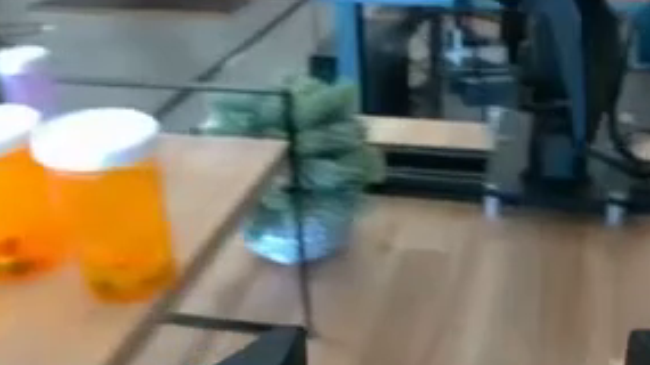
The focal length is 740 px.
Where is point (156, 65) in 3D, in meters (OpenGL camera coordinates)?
(-0.800, 0.561, -3.744)

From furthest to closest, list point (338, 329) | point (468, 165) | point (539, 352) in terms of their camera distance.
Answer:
point (468, 165) → point (338, 329) → point (539, 352)

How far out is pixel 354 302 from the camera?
1.793 ft

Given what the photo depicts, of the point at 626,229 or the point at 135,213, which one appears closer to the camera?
the point at 135,213

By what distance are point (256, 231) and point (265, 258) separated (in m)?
0.054

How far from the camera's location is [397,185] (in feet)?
2.273

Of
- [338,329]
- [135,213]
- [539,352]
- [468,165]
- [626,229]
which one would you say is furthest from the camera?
[468,165]

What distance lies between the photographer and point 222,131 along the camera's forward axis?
54.6 cm

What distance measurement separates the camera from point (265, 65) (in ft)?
12.020

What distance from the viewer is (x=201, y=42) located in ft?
13.317

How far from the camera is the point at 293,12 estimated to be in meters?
4.484

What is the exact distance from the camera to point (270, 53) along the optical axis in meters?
3.846

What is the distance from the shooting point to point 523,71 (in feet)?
2.018

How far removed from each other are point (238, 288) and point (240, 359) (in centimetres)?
49.1

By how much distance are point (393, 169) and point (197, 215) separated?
0.361m

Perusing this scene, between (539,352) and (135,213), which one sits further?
(539,352)

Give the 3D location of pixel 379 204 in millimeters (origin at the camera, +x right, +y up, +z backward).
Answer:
(52, -20, -682)

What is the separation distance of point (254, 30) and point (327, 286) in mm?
3739

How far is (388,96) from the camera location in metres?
2.042

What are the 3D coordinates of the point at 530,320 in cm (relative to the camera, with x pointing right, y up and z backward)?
(14.6, -9.8, -50.6)

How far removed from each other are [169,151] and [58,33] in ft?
13.938

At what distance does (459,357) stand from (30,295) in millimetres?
271
